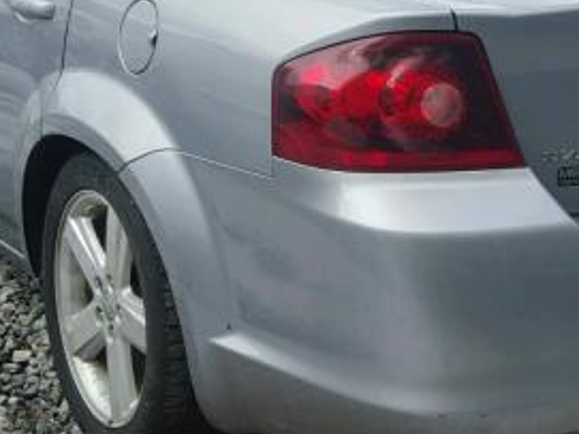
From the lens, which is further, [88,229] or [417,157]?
[88,229]

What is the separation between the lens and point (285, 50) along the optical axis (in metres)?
2.31

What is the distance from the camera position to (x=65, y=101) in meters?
2.94

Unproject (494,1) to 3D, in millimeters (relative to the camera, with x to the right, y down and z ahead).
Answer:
(346, -364, 2257)

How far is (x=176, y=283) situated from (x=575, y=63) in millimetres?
862

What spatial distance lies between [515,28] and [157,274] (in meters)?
0.90

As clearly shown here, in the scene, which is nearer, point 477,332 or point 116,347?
point 477,332

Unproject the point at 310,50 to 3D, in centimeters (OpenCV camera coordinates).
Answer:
(4, -28, 227)

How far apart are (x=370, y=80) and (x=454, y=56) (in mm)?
142

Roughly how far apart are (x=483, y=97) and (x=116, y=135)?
2.75 feet

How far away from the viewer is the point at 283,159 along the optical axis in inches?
90.3

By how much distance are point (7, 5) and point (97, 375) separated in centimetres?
92

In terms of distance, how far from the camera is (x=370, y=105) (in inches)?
87.0

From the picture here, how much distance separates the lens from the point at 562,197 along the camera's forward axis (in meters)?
2.25

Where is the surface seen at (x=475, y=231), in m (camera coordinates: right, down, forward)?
(0.30, 0.02, 2.14)

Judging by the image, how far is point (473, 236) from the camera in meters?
2.14

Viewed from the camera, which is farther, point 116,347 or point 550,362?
point 116,347

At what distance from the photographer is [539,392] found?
2206 mm

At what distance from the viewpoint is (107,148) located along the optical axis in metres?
2.75

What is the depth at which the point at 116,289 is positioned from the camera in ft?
9.46

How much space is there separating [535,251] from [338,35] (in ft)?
1.58
